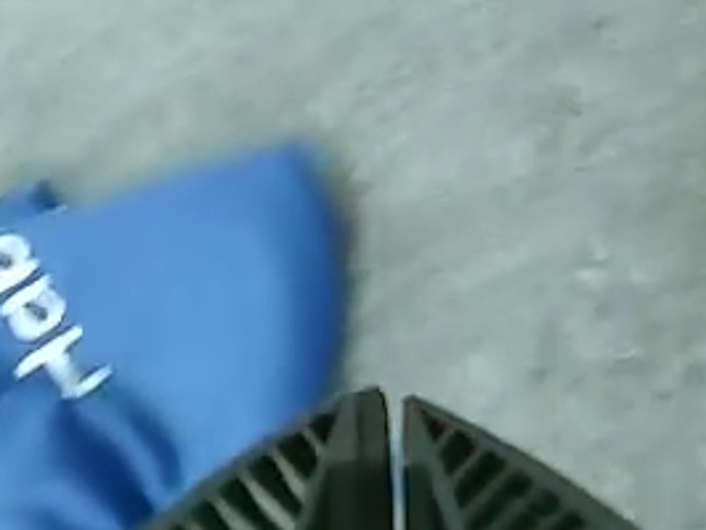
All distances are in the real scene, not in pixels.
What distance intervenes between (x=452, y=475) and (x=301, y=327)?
202 mm

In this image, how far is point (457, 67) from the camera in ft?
1.156

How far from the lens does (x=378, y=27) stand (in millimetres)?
363

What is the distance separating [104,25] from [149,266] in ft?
0.323

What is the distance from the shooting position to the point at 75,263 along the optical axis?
1.109 feet

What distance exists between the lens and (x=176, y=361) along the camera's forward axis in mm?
327

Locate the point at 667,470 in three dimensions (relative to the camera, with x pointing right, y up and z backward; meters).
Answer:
(0.082, -0.054, -0.310)

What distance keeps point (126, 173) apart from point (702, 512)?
19.8 centimetres

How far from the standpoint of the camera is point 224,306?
0.326 m

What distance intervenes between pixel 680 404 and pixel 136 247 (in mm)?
154

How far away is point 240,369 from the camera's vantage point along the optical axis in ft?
1.053

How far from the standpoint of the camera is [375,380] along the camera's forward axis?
33.9 centimetres

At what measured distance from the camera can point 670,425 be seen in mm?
312

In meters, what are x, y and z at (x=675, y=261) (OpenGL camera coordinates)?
(0.088, 0.001, -0.320)

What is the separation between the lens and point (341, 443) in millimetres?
127

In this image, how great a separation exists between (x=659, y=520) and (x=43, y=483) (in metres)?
0.156

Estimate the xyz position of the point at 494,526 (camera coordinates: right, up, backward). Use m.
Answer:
(0.013, -0.024, -0.112)

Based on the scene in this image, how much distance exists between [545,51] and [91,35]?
148 millimetres
